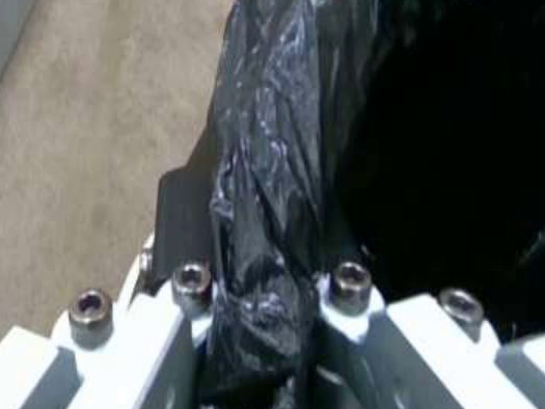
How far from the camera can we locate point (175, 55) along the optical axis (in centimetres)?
72.3

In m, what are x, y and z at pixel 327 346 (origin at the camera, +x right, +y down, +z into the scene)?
(0.010, 0.020, 0.100)

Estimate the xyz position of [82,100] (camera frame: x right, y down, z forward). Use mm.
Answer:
(-266, -110, 680)

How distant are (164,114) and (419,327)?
0.613 metres

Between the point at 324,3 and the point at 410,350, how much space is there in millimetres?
56

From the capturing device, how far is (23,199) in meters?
0.596

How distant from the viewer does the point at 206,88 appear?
689mm

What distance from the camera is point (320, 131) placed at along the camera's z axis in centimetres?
10.4

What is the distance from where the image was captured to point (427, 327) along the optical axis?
8.8cm

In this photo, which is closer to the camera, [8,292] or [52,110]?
[8,292]

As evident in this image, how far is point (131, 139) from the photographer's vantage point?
646mm

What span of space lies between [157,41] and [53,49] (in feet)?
0.531

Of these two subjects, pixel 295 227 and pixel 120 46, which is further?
pixel 120 46

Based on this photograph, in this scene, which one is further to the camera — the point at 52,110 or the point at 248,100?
the point at 52,110

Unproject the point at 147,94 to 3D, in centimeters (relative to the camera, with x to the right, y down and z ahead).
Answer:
(-17.3, -11.4, 68.6)

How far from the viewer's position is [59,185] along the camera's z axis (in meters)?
0.609

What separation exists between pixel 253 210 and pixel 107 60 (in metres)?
0.683

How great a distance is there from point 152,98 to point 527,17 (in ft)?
1.850

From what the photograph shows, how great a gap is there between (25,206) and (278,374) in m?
0.588

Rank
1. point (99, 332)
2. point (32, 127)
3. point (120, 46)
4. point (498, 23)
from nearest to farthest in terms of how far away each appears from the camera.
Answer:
point (99, 332)
point (498, 23)
point (32, 127)
point (120, 46)

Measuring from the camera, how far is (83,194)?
0.603 meters

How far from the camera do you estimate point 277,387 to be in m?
0.091

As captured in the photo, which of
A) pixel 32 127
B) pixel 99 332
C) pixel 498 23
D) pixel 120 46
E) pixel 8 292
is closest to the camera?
pixel 99 332
